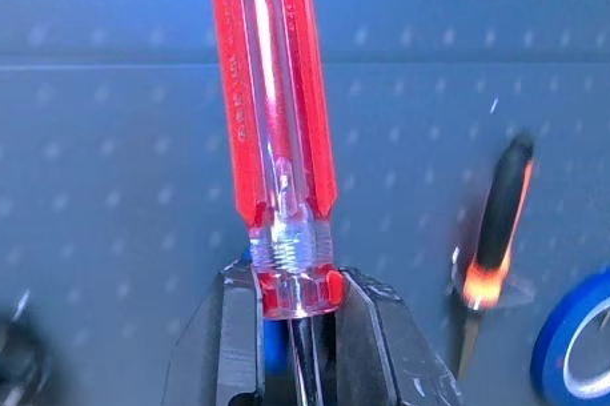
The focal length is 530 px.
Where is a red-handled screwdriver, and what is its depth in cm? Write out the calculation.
Pixel: (284, 176)
Edges: (237, 204), (335, 192)
Apparent span = √((335 − 237)² + (204 − 192)²) = 99 px
Physical span ≈ 2.3 cm
Distance = focal length × physical span / apparent span = 530 × 2.3 / 99 = 12.3 cm
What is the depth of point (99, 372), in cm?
27.2
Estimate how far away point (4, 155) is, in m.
0.23
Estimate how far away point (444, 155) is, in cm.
27.5
